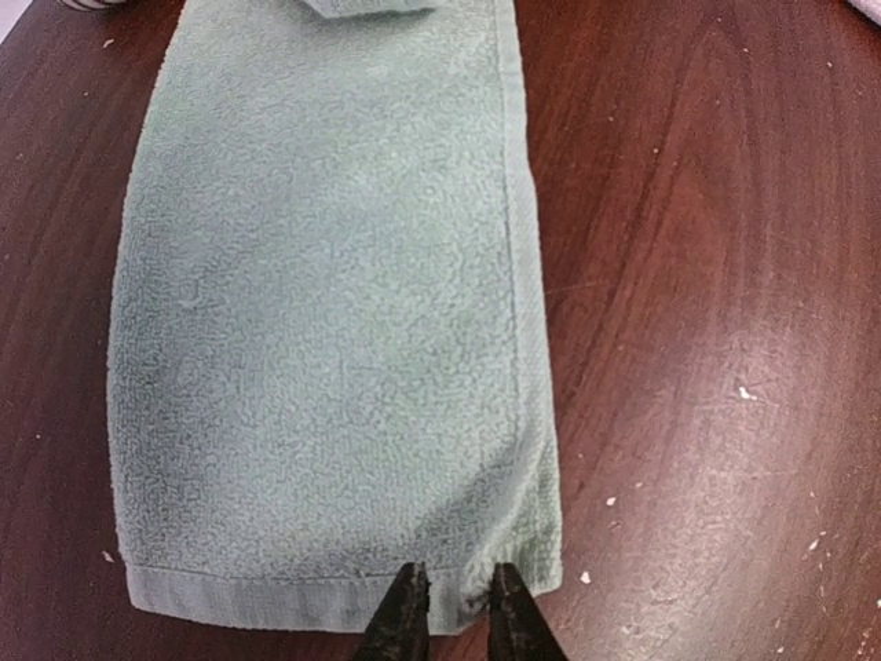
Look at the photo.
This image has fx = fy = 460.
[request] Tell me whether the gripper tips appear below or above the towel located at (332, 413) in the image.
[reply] Below
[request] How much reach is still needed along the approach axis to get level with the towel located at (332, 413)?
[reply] 3.2 cm
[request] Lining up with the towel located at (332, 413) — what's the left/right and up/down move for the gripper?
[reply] Left by 3.2 cm, up by 2.4 cm
